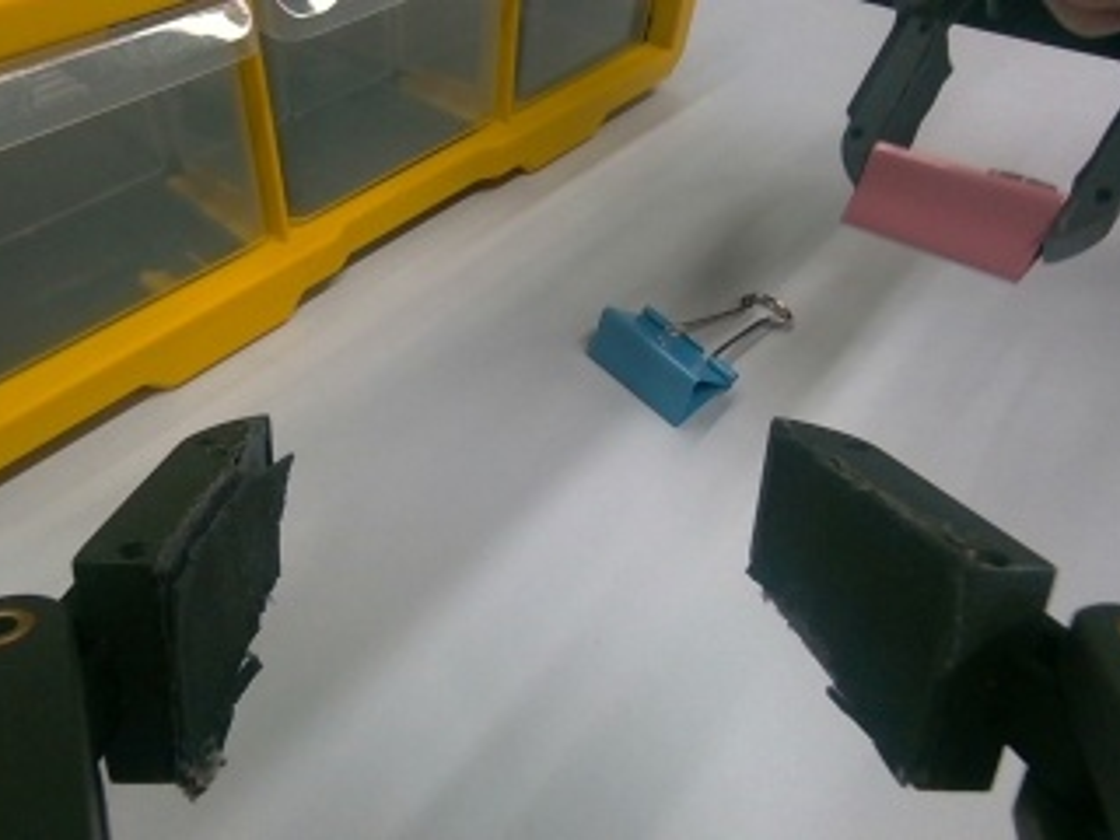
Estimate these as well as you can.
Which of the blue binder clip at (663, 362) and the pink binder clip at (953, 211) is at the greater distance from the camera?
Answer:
The blue binder clip.
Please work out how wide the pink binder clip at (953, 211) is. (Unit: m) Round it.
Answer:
0.02 metres.
